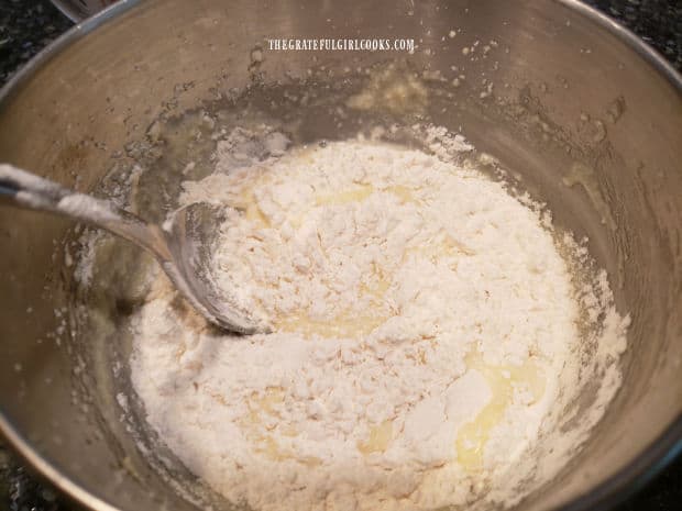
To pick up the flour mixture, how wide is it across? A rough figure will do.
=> approximately 170 mm
